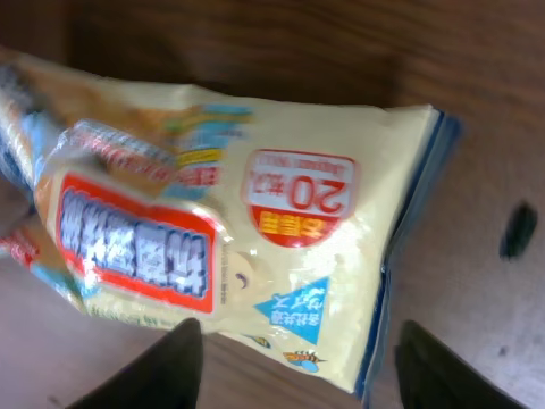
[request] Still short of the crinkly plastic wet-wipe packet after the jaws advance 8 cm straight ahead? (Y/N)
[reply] N
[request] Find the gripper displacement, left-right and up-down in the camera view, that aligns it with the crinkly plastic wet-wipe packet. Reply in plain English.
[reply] Go 2.5 cm to the left and 1.8 cm up.
